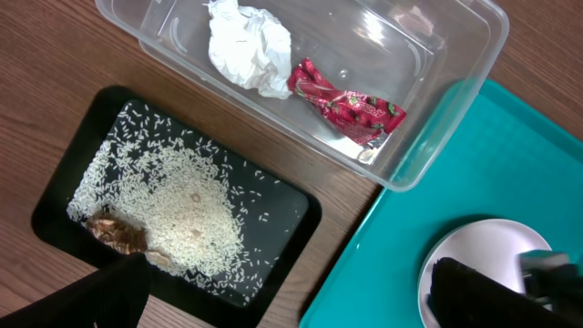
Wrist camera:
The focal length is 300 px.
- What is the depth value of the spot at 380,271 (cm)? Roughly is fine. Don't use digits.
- Thirty-eight centimetres.
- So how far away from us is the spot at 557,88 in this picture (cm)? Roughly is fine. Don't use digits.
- Thirty-seven centimetres.
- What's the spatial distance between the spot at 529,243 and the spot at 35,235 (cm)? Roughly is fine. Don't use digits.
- Sixty-one centimetres.
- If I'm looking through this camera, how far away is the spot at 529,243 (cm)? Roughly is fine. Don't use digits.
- Thirty-eight centimetres.
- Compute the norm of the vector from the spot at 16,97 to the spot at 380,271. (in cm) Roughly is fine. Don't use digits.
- Forty-eight centimetres.
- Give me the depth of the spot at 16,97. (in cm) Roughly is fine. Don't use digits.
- Thirty-three centimetres.
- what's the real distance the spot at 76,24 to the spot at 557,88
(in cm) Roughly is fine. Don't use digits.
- Fifty-eight centimetres.
